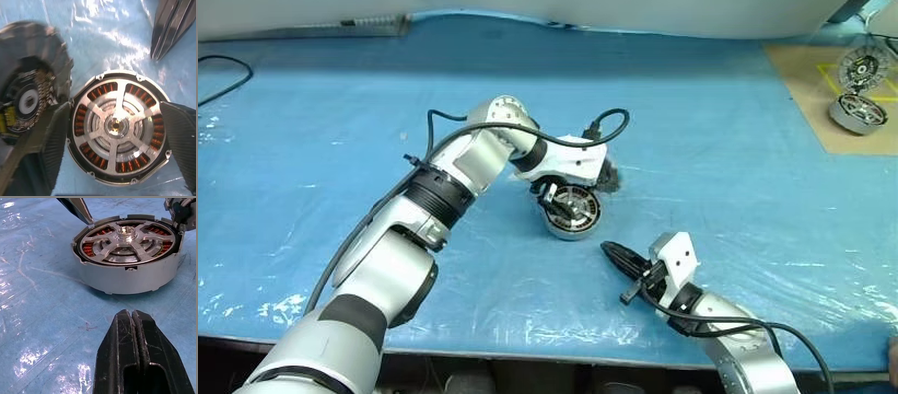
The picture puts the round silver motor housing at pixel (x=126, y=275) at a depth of 121 millimeters.
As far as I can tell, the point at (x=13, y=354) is 121 millimeters from the camera.
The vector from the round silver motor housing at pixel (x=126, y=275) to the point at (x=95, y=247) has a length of 45 millimeters.
